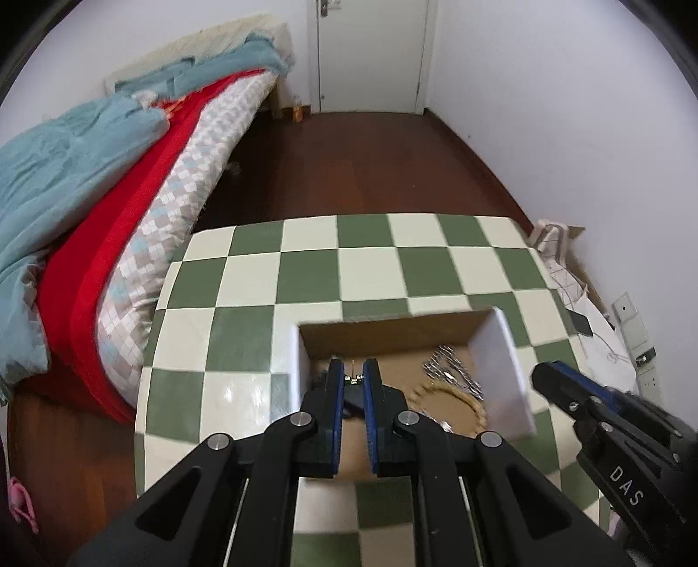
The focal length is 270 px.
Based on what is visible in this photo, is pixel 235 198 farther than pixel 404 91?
No

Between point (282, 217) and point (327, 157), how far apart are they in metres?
0.533

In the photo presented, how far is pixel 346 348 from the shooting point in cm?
23.8

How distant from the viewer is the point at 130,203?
0.343 meters

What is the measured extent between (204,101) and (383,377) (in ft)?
3.616

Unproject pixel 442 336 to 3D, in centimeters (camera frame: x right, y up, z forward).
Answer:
(8.6, -3.8, 24.2)

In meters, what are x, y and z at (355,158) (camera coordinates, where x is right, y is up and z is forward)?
(0.021, 0.738, 1.304)

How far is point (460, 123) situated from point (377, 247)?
1.601 metres

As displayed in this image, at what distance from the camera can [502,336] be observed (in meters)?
0.201

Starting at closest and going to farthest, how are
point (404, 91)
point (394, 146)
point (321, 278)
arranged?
point (321, 278)
point (394, 146)
point (404, 91)

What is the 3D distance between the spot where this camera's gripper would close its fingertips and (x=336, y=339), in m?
0.094

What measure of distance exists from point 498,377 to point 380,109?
2.226m

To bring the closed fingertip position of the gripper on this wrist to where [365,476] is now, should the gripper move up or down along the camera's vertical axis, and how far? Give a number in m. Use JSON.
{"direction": "down", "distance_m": 0.123}

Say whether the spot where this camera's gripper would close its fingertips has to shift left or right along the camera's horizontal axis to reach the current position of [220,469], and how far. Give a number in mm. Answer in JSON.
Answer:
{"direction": "left", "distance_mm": 30}

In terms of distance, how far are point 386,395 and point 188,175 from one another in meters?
0.590

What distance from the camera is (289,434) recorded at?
2.47 inches

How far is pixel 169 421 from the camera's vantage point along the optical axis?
207 mm

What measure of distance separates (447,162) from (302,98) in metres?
1.217

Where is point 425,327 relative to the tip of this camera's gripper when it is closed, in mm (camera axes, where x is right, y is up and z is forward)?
(65, 8, 93)

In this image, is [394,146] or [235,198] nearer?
[235,198]

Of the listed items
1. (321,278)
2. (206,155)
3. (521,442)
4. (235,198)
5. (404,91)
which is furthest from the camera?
(404,91)

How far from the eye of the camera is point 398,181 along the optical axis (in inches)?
46.61

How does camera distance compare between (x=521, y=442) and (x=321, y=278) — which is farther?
(x=321, y=278)

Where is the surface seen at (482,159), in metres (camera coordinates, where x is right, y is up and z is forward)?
(0.739, 0.768, 1.242)

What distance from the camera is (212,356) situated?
0.252 m

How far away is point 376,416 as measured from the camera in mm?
75

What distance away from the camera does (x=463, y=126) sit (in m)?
1.333
